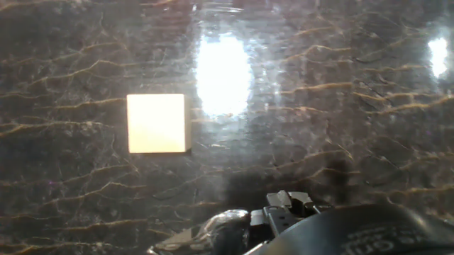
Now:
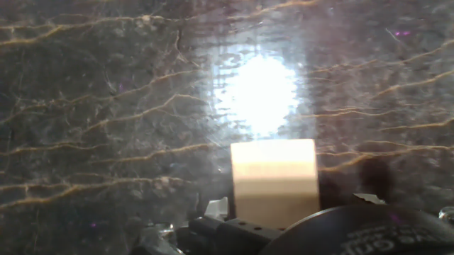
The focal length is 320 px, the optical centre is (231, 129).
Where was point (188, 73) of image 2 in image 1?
[109, 44]
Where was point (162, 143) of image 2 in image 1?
[88, 96]
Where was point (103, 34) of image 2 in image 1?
[45, 11]
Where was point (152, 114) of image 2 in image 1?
[81, 74]
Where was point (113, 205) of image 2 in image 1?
[50, 141]
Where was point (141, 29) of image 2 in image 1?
[75, 9]
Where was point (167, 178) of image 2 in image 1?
[90, 123]
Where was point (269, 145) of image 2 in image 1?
[152, 97]
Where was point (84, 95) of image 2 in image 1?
[29, 58]
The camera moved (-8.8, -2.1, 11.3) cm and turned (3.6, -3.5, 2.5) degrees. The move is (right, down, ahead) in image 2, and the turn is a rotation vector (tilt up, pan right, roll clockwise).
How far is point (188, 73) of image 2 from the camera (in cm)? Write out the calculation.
Match in image 1: (109, 44)
Lens distortion: small
Without the rotation = (109, 44) rotated by (-3.6, 3.5, -2.5) degrees = (129, 72)
Parallax in x = 129 - 188 = -59 px
Pixels from centre = 129 - 231 = -102 px
Depth = (focal length * move right - pixels from centre * move ahead) / parallax = (320 * (-8.8) - (-102) * 11.3) / (-59) = (-2816 - (-1152.6)) / (-59) = -1663.4 / (-59) = 28.2 cm
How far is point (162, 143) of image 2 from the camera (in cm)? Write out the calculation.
Match in image 1: (88, 96)
Lens distortion: small
Without the rotation = (88, 96) rotated by (-3.6, 3.5, -2.5) degrees = (111, 122)
Parallax in x = 111 - 162 = -51 px
Pixels from centre = 111 - 231 = -120 px
Depth = (focal length * move right - pixels from centre * move ahead) / parallax = (320 * (-8.8) - (-120) * 11.3) / (-51) = (-2816 - (-1356)) / (-51) = -1460 / (-51) = 28.6 cm
